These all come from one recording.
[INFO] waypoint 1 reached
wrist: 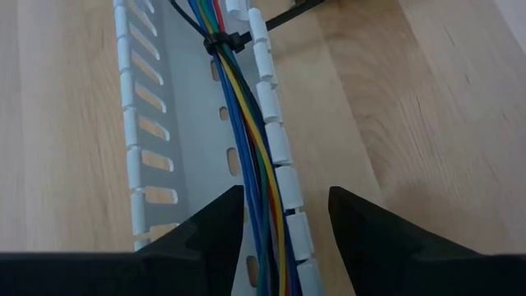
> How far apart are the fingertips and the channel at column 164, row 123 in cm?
6.6
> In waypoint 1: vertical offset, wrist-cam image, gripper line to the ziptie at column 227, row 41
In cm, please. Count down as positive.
-6.1
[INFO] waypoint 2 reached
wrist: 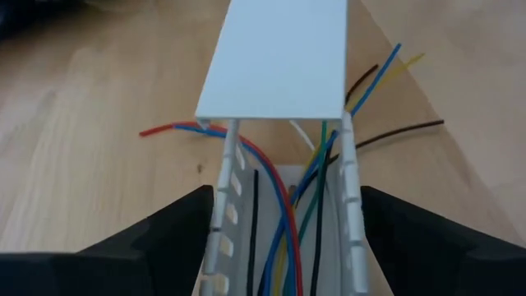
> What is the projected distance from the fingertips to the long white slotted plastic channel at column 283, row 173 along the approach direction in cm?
3.9
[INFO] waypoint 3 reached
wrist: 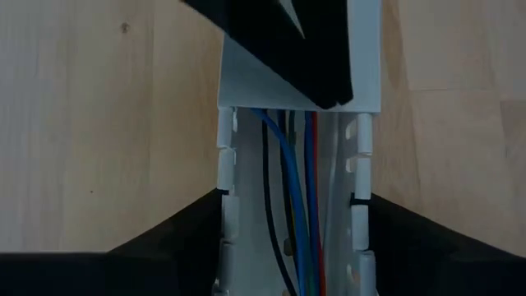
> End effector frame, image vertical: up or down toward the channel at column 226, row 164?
up
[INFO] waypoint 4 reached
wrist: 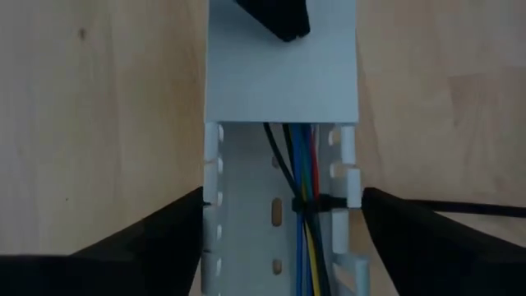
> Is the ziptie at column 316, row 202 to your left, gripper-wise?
No.
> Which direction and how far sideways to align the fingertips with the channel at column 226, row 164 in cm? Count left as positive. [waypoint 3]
2.3
